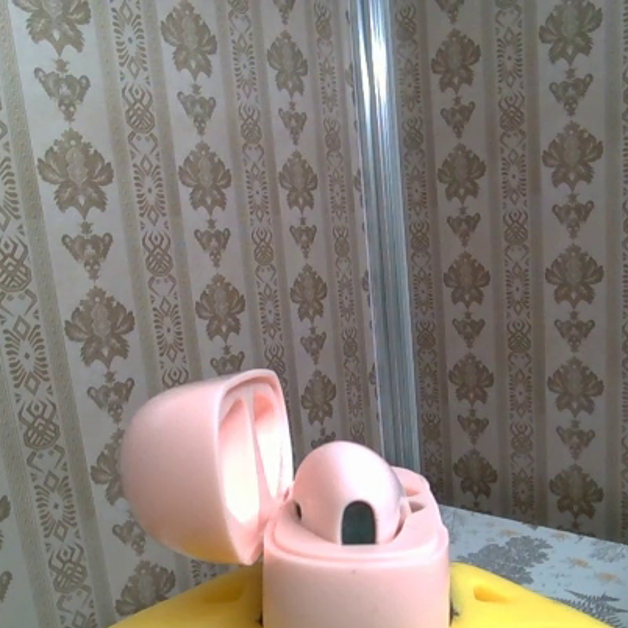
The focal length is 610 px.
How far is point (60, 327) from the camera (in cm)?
52.8
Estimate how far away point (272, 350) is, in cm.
72.4
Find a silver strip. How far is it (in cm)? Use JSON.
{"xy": [383, 235], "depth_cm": 84.0}
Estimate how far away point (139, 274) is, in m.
0.584
